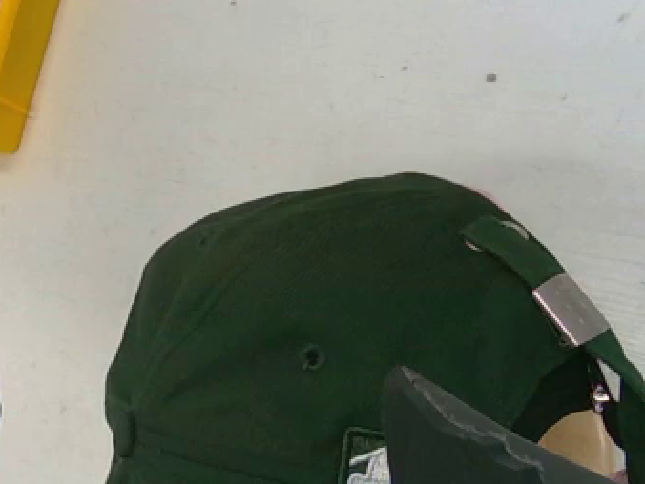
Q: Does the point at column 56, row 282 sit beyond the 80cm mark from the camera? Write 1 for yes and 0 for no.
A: 0
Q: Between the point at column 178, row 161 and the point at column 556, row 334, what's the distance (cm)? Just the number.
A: 38.2
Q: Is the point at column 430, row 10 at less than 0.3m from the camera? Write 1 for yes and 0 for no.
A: 0
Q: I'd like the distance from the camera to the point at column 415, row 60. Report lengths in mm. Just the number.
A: 495
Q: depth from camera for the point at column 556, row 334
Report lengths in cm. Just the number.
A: 22.5
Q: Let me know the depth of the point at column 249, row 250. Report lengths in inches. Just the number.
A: 8.9
